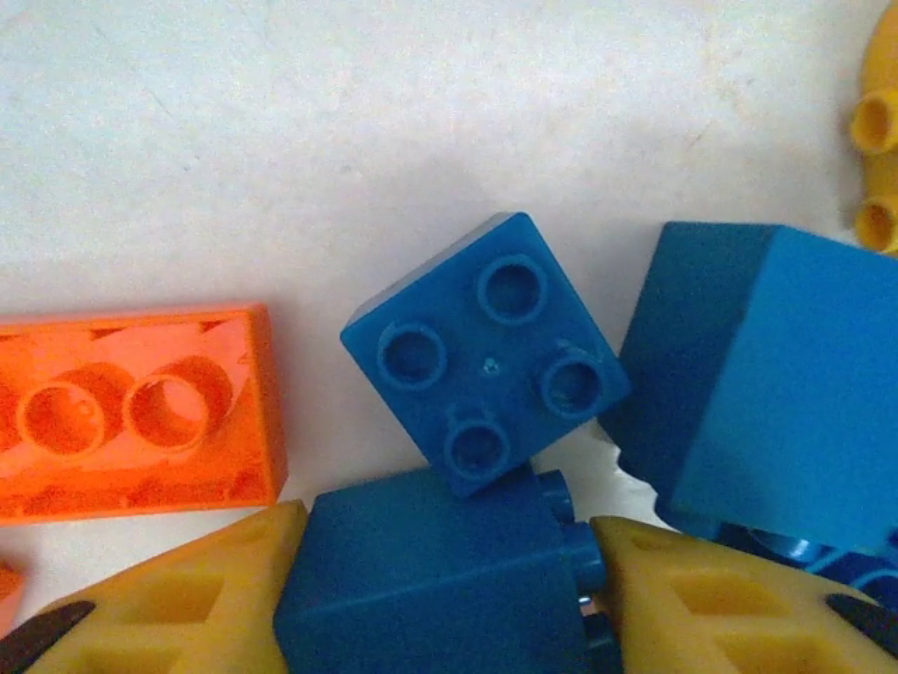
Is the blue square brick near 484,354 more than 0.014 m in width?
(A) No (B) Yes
(B)

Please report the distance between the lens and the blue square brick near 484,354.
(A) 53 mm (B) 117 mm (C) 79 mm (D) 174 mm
(C)

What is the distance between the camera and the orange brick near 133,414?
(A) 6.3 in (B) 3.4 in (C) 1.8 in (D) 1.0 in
(B)

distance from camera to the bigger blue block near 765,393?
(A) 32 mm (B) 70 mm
(B)

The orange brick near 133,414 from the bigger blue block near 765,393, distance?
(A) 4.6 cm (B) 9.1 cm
(B)

